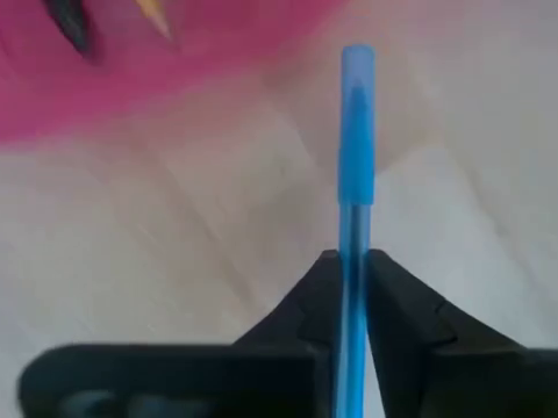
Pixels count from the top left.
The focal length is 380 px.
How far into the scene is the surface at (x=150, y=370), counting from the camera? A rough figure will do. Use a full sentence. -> The surface at (x=150, y=370) lies at roughly 0.04 m from the camera.
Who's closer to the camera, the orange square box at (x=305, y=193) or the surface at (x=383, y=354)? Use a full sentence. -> No orange square box in view, so I can't say.
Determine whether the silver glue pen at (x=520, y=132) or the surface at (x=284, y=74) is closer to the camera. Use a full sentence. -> This image doesn't seem to have a silver glue pen in it.
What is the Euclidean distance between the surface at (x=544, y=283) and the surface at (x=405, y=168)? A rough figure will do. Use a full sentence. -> As the crow flies, the surface at (x=544, y=283) to the surface at (x=405, y=168) is 0.08 m.
